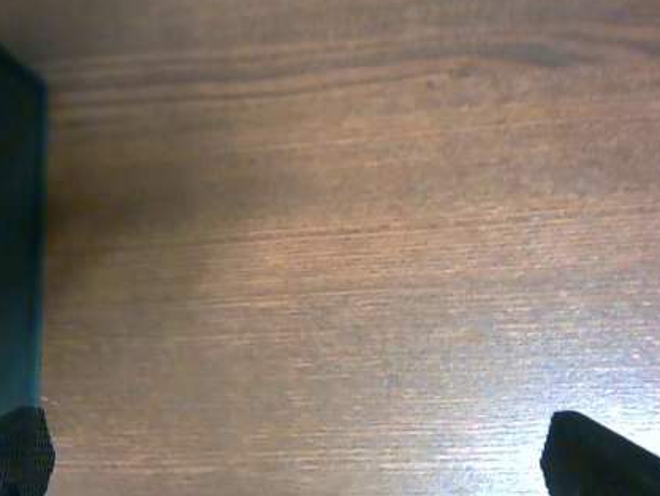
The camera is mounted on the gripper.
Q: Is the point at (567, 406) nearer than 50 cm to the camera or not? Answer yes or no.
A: Yes
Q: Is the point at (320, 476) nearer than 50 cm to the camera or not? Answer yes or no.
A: Yes
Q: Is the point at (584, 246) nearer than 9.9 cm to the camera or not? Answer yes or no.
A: No
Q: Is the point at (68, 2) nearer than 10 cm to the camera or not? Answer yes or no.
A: No
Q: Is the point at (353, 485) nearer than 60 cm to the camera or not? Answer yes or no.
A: Yes
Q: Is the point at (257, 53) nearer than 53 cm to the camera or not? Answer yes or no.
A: Yes
